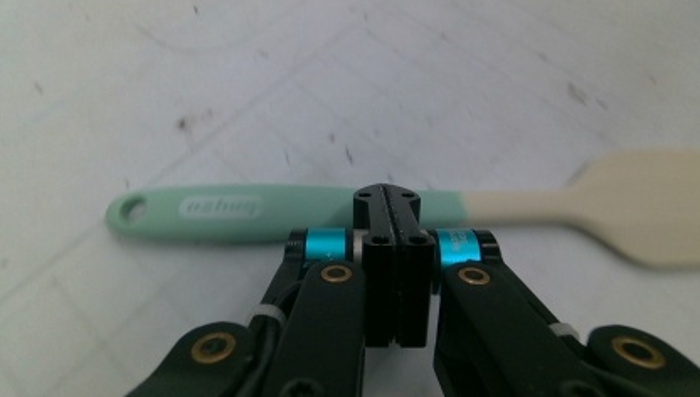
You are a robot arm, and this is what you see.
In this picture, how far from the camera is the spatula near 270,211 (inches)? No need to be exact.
4 in.

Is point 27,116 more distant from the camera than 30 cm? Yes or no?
No.

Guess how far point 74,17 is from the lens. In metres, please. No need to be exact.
0.15 m.

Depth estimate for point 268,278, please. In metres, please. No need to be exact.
0.11 m.

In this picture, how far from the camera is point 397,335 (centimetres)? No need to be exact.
8 cm.

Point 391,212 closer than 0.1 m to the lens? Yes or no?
Yes.

